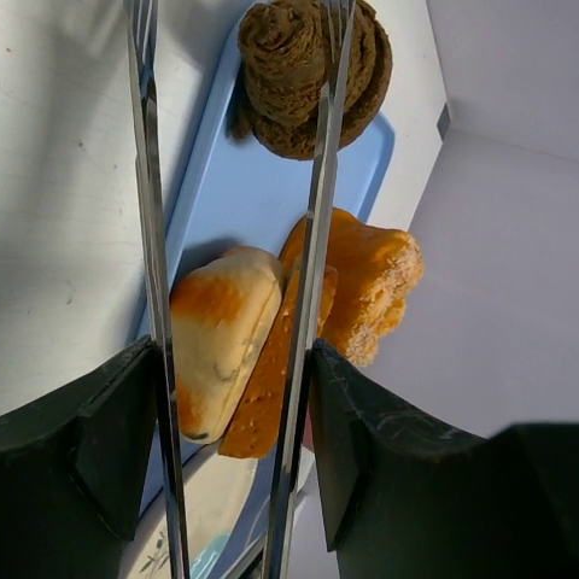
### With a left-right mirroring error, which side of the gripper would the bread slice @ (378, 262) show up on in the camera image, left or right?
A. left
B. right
A

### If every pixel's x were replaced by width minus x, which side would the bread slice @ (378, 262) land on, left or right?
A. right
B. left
B

